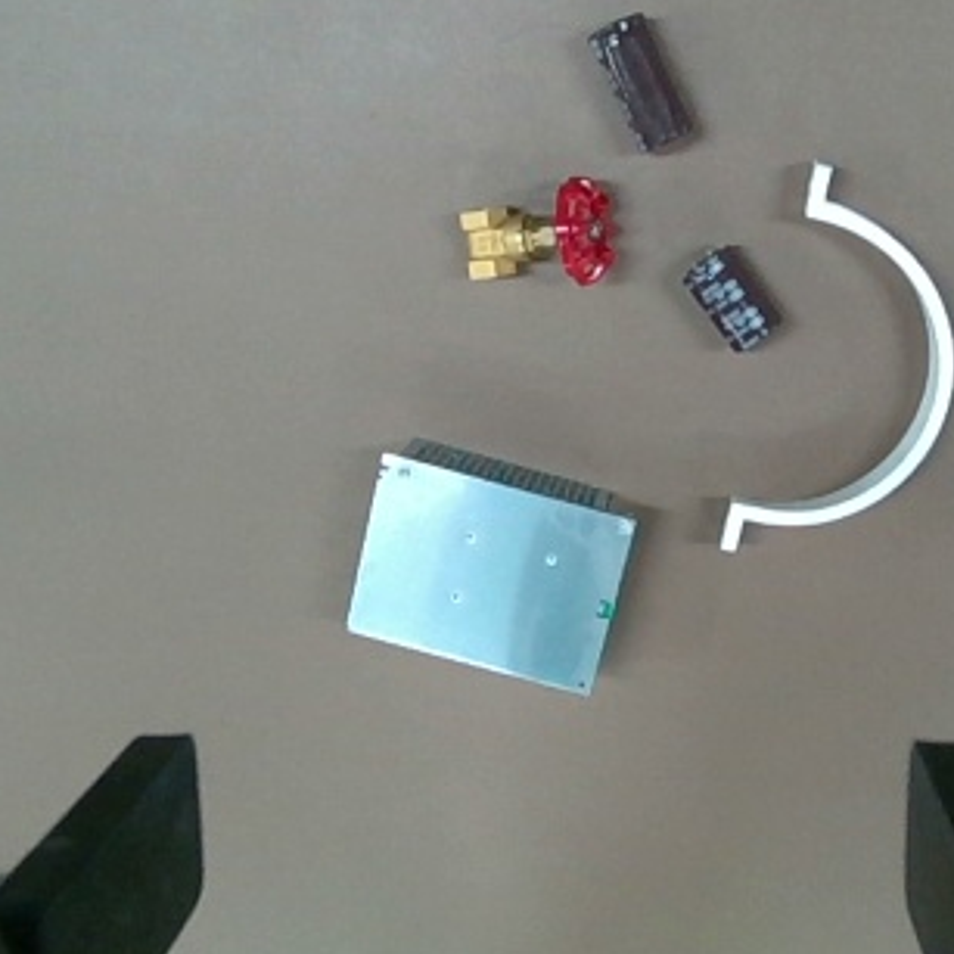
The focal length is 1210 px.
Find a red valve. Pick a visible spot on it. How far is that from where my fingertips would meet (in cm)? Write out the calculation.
Where the fingertips would meet: at (552, 807), depth: about 16.4 cm
Red valve: at (588, 228), depth: about 57.3 cm
Ahead = object depth - fingertip depth = 57.3 - 16.4 = 40.9 cm
Right of the fingertips: about -0.8 cm
Down from the fingertips: about -12.1 cm
Total distance = sqrt(ahead^2 + right^2 + down^2) = sqrt(40.9^2 + (-0.8)^2 + (-12.1)^2) = 42.7 cm
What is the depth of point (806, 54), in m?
0.585
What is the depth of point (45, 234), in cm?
62.7
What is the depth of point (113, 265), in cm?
62.8
